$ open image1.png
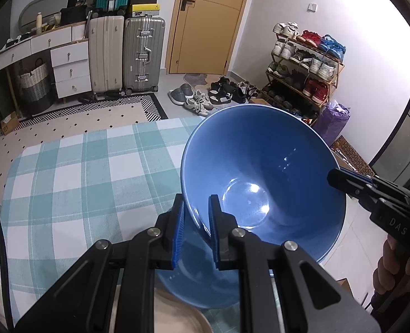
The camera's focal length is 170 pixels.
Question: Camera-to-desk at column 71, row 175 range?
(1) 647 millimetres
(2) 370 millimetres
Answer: (2)

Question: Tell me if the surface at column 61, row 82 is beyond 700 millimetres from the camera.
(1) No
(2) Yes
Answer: (2)

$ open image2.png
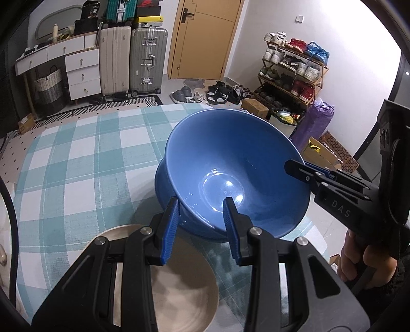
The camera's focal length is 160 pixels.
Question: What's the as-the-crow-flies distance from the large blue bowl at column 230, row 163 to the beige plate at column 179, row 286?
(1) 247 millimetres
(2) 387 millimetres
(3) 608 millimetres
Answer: (1)

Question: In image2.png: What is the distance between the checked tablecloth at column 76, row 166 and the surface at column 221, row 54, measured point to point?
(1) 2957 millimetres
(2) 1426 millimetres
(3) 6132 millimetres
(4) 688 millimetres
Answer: (1)

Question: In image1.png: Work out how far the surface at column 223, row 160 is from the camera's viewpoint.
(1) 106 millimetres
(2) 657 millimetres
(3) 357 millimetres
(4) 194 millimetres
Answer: (4)

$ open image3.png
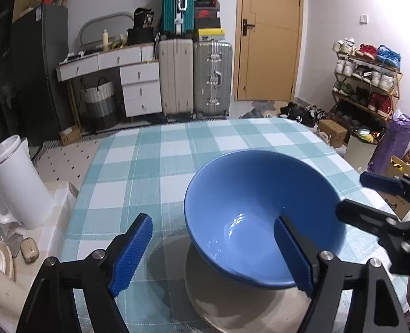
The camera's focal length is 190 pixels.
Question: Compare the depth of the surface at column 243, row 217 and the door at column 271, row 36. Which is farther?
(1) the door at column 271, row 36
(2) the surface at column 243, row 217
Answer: (1)

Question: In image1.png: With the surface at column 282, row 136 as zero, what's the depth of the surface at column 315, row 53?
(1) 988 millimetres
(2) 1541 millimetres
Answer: (1)

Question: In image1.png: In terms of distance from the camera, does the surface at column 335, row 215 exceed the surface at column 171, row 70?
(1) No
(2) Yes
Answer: (1)

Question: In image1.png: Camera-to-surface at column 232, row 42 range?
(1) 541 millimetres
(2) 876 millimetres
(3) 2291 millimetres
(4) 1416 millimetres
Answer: (3)

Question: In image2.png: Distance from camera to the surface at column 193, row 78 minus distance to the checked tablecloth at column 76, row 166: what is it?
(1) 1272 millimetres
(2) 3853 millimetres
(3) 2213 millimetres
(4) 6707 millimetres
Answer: (3)

